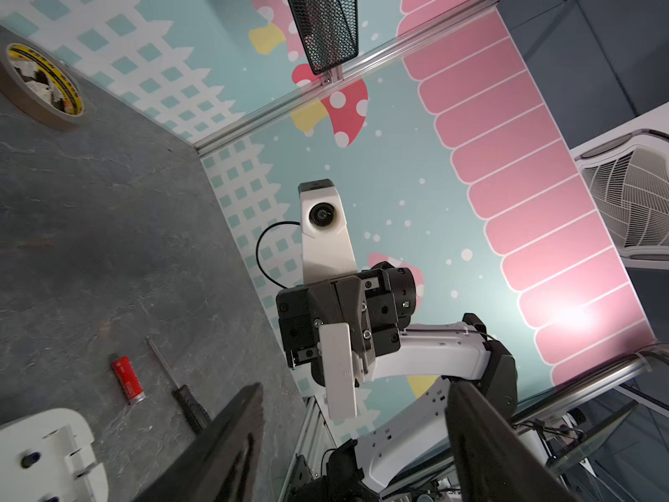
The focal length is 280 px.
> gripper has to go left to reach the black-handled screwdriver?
Yep
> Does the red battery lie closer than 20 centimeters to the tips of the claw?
Nope
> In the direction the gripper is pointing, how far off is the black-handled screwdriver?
About 16.0 centimeters
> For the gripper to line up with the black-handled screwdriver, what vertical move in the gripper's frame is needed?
25.6 centimeters down
